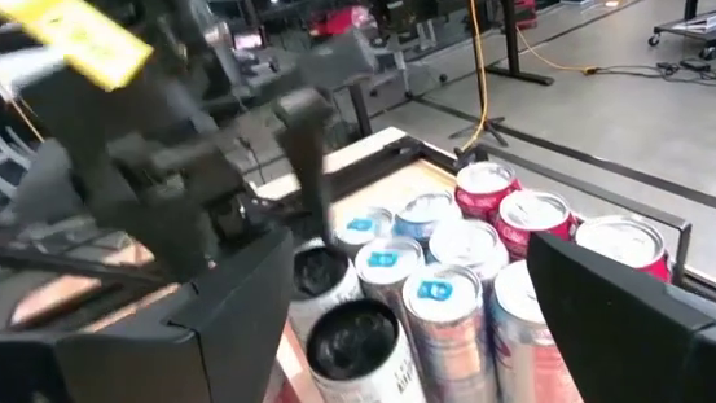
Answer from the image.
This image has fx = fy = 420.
<question>Name the side of the red can at (487,180) where the placed can at (616,236) isn't, right or left.
[A] left
[B] right</question>
<answer>A</answer>
<question>To push the placed can at (616,236) closer to the red can at (487,180), which way in the camera image should the gripper shove it, right or left?
[A] left
[B] right</question>
<answer>A</answer>
